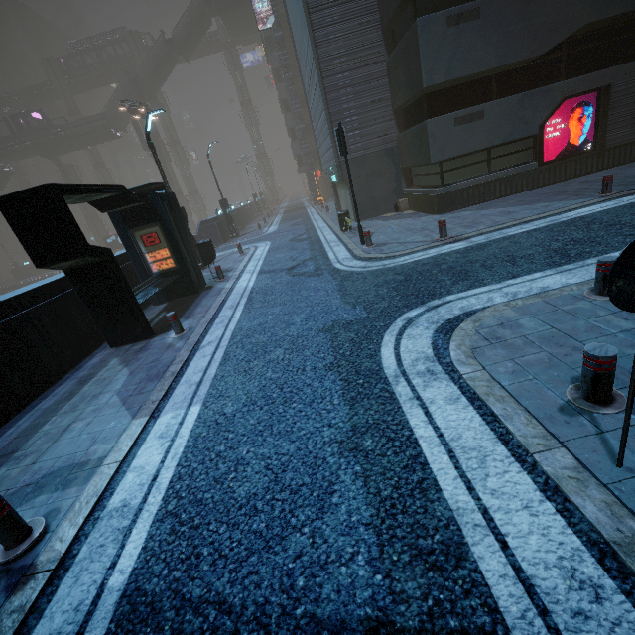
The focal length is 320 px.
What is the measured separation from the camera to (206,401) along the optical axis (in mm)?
4883

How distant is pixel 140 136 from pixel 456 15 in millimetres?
49497

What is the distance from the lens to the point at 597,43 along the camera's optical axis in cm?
1226

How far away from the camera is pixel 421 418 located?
348 centimetres

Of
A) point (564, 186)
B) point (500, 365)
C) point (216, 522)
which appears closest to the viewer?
point (216, 522)

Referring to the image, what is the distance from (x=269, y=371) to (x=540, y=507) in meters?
3.79

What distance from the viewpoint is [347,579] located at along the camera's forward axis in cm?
228

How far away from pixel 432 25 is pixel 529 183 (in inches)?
267

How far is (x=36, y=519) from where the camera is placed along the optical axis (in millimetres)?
3479

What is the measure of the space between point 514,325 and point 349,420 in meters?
2.78

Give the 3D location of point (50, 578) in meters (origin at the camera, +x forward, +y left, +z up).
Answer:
(2.88, 2.43, -2.37)

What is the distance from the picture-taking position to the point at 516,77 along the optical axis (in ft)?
41.3

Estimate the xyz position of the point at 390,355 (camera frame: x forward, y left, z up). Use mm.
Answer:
(4738, -1088, -570)

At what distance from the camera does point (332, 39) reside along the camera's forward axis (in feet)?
45.5

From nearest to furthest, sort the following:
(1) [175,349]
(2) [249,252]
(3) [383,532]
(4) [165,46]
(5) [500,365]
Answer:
(3) [383,532] < (5) [500,365] < (1) [175,349] < (2) [249,252] < (4) [165,46]

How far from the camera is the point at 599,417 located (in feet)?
9.47

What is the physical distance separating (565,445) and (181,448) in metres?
4.11

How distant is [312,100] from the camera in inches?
778

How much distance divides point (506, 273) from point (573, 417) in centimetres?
409

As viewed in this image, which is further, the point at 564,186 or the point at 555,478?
the point at 564,186

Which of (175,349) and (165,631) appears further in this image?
(175,349)

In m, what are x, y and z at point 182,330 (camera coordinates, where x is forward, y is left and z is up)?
(7.84, 3.34, -0.33)

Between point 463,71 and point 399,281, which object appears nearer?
point 399,281
